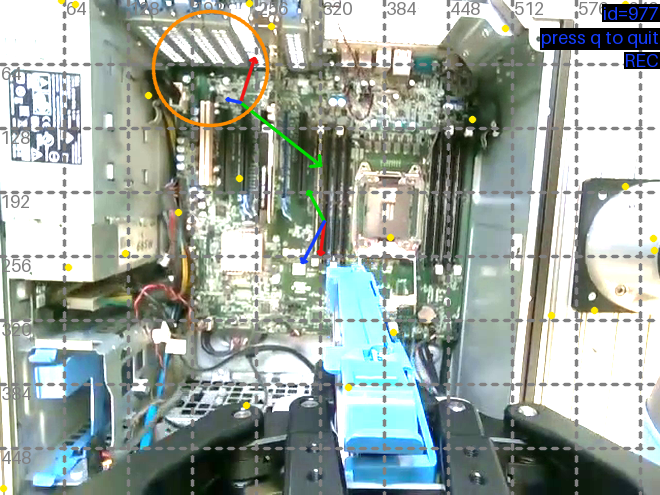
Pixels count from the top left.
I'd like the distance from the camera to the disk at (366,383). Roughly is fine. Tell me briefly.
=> Close to 12 cm.
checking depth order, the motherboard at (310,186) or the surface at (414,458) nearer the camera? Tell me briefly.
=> Should be the surface at (414,458).
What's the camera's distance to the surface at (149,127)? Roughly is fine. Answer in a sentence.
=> The depth is 39 cm.
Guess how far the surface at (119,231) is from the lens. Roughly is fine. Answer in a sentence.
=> It's 34 cm away.
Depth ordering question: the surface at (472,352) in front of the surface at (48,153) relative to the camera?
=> no
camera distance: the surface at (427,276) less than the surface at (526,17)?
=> no
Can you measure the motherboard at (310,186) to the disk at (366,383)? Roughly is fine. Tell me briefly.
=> Around 35 cm.
